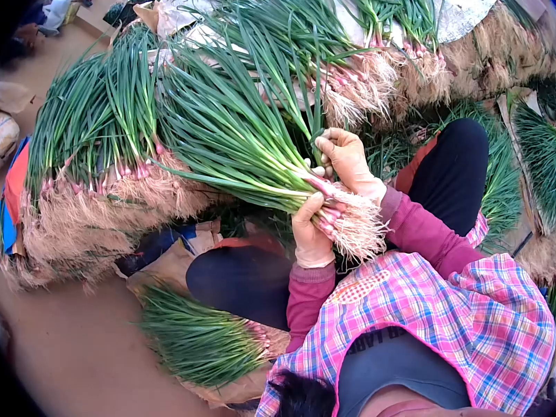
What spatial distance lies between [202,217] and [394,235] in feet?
1.971

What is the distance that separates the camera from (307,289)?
357 millimetres

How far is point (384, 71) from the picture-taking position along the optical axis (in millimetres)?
344

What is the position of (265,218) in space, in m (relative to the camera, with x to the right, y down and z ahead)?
(-0.043, 0.034, 0.749)

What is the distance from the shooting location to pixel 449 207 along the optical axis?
0.362m

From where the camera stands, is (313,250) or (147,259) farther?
(147,259)

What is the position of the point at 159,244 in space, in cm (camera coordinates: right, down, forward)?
(-44.1, 13.2, 69.5)

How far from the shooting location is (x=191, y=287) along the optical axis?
0.387 m

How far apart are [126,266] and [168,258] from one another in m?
0.270

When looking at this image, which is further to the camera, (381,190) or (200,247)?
(200,247)

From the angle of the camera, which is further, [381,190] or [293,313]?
[293,313]

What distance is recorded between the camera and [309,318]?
36.2 centimetres

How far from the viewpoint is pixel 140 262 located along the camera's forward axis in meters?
0.725

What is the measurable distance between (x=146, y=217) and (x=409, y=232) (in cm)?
63.9

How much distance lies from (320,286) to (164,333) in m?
0.668

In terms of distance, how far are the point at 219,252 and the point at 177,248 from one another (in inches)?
12.27

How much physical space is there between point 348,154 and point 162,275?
754mm

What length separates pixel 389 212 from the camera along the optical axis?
319 mm

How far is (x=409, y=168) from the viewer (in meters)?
0.481

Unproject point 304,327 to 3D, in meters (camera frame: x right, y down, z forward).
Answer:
(0.047, 0.232, 0.367)

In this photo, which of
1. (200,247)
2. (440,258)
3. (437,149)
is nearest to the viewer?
(440,258)

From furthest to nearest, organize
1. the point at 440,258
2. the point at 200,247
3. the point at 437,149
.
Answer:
the point at 200,247
the point at 437,149
the point at 440,258

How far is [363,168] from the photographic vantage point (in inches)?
13.16
